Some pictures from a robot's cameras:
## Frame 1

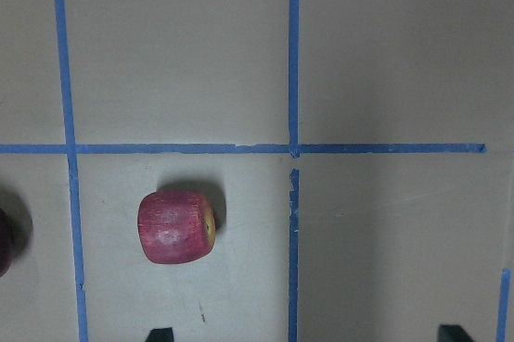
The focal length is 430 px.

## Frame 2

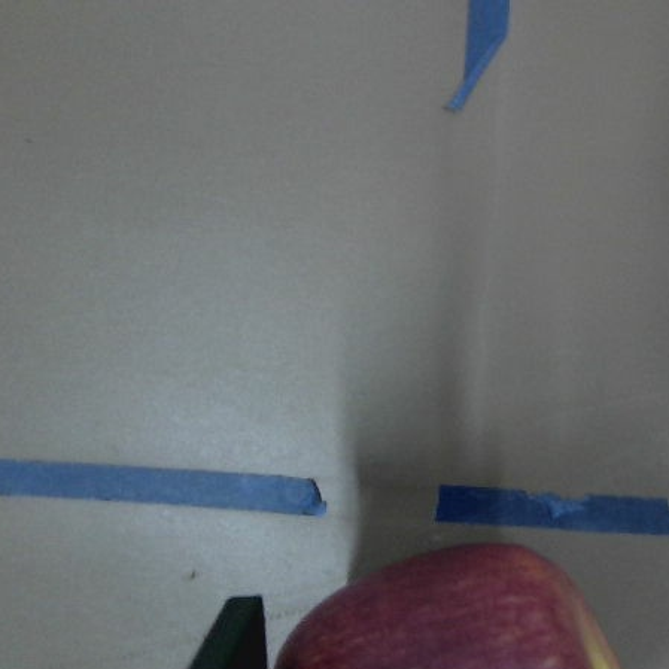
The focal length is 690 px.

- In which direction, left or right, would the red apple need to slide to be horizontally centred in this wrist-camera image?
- left
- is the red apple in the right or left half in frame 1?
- left
